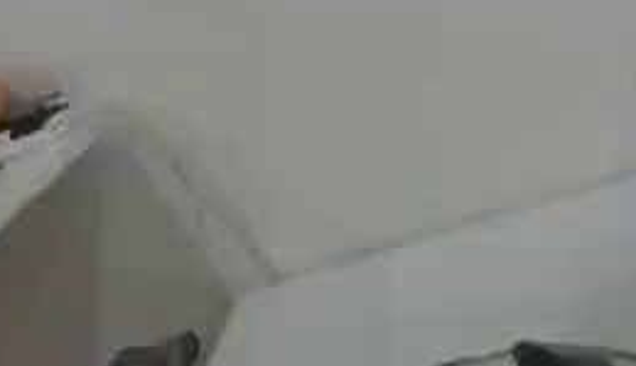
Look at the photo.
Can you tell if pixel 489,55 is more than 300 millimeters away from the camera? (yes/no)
yes
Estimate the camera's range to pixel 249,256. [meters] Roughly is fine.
0.76 meters
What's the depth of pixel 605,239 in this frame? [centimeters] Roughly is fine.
61 centimeters
